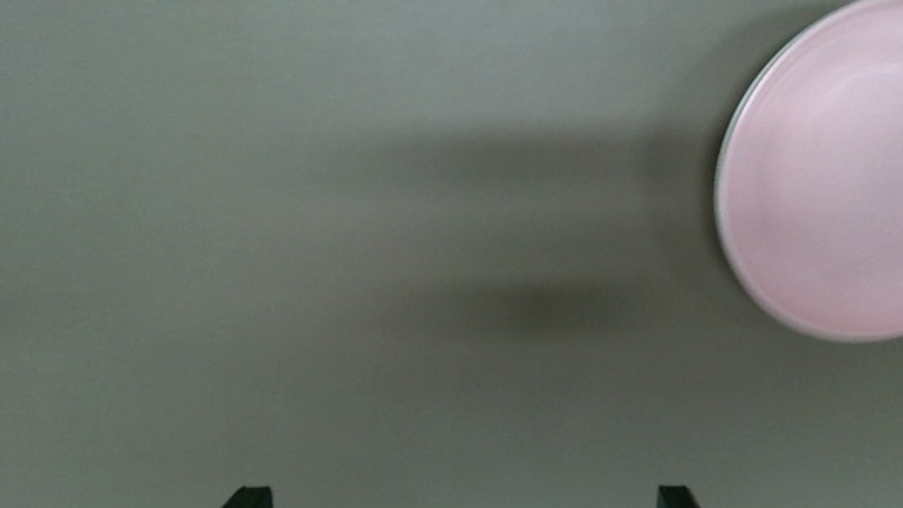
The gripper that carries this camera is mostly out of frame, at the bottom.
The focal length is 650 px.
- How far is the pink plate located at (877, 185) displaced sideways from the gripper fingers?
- 22.6 centimeters right
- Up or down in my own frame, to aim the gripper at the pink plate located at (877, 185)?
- up
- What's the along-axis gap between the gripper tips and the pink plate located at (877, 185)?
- 22.2 centimeters
